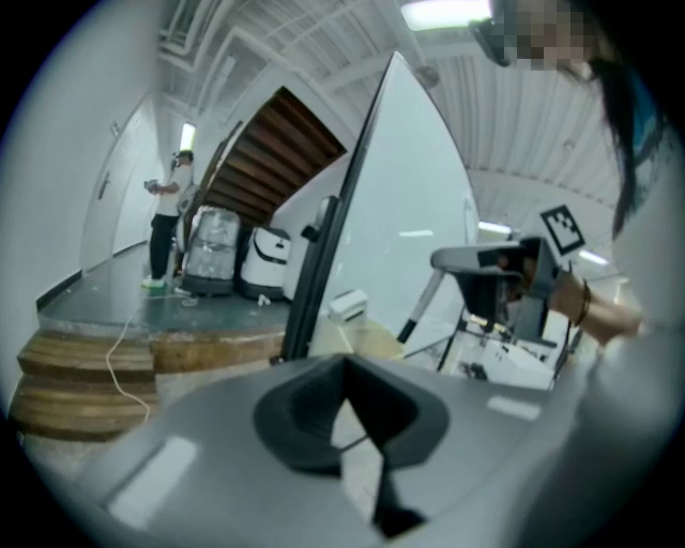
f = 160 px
The point at [307, 143] lies at roughly 6.0 ft from the camera.
The range from the camera to the point at [261, 248] is 6.6 ft.
Between the point at [336, 238] and the point at [291, 262], the greater distance from the camera belongs to the point at [291, 262].
The photo places the point at [291, 153] at a depth of 6.2 ft.
The straight-line distance between the point at [291, 262] and the point at [254, 257] is 1.7 ft.
In this image, the depth of the point at [254, 257] is roughly 6.6 ft.
